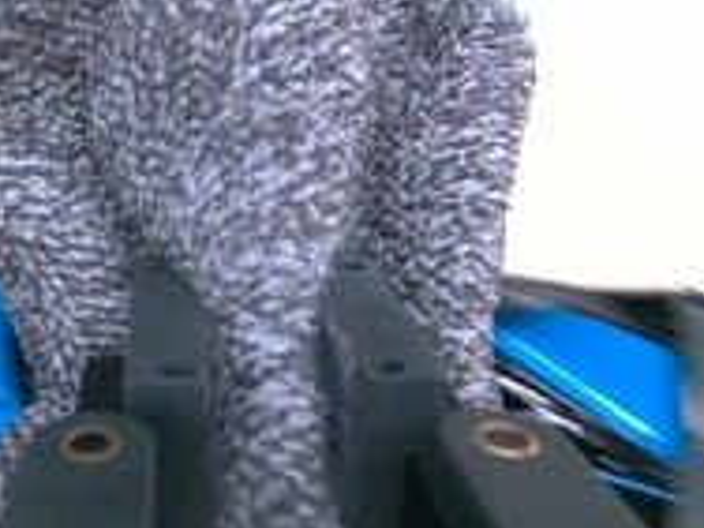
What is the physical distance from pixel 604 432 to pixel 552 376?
0.01 meters

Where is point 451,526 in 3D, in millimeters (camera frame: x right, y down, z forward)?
(7, 20, 66)

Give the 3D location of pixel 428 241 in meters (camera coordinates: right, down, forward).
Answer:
(0.008, -0.003, 0.095)

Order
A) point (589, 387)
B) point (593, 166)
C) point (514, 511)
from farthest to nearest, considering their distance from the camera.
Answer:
point (593, 166)
point (589, 387)
point (514, 511)

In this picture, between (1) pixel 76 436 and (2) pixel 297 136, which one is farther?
(2) pixel 297 136

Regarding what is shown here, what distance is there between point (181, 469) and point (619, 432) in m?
0.09

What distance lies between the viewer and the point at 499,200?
9.6 cm

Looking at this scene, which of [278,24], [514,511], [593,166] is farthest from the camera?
[593,166]

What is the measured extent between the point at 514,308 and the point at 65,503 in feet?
0.33

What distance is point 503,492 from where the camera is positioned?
64 millimetres

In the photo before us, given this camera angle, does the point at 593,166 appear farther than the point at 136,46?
Yes

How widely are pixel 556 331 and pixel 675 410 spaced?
21mm

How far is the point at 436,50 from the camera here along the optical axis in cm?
9.5

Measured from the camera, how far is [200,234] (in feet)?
0.28

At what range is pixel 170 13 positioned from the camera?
0.279ft

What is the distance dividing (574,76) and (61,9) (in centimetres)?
14.1

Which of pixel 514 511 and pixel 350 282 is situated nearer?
pixel 514 511

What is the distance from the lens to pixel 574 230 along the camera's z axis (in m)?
0.18

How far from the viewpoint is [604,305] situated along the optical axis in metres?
0.14

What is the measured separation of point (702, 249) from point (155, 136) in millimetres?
137

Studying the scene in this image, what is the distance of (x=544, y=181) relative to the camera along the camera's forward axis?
188 millimetres

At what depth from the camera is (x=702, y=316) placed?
143 mm

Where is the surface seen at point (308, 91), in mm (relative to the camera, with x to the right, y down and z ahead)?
(-5, -18, 85)
